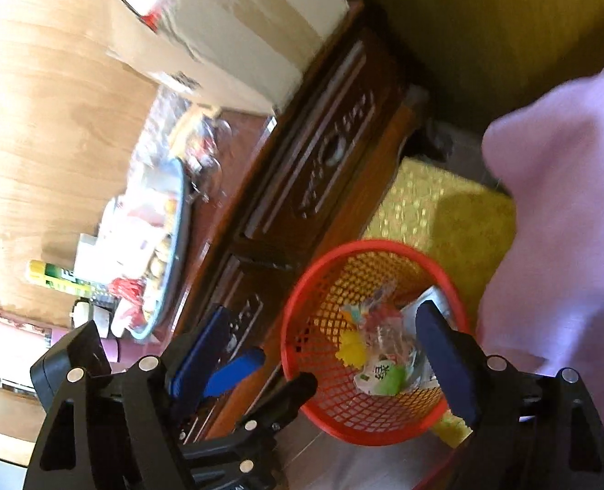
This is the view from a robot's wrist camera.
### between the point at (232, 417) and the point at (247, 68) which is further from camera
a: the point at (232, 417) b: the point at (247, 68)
a

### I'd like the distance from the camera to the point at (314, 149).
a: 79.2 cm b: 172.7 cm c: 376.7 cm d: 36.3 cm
d

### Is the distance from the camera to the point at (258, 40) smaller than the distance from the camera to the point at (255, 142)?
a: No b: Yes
b

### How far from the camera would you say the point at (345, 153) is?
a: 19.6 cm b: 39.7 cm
b

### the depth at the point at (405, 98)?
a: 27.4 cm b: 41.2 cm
b

